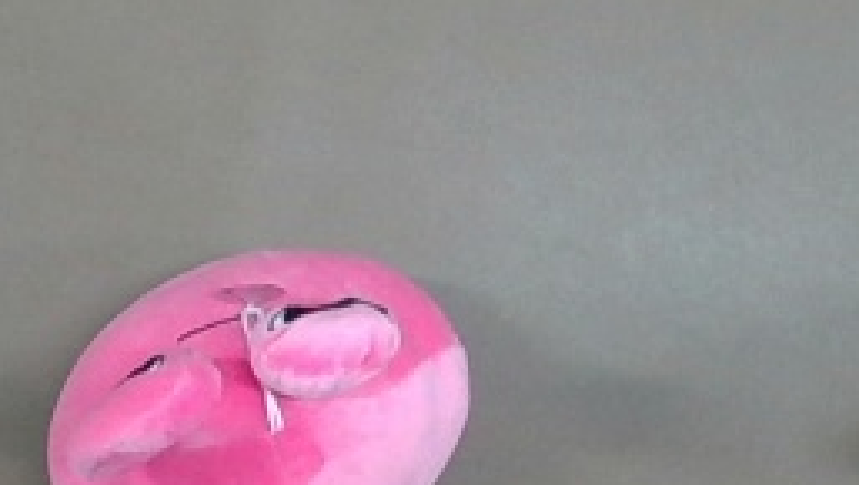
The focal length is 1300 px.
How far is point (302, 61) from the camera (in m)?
0.64
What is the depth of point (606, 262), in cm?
65.5
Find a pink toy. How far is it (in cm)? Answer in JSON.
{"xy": [262, 416], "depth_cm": 50.3}
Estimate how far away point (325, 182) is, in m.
0.65
